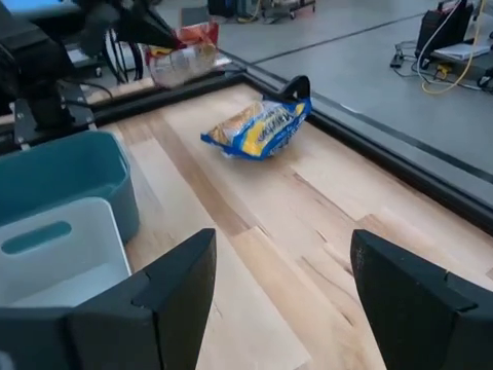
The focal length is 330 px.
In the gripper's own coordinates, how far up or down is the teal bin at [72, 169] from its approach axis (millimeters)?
75 millimeters down

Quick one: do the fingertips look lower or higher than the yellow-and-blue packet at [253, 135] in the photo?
lower

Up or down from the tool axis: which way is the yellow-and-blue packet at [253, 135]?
down

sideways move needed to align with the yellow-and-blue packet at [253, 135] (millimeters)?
15 millimeters to the left

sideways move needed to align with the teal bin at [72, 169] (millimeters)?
252 millimeters to the left

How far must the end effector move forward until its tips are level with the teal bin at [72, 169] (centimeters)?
31.9 centimeters

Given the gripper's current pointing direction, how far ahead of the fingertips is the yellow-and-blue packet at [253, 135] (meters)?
0.351 meters

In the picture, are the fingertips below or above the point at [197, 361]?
above

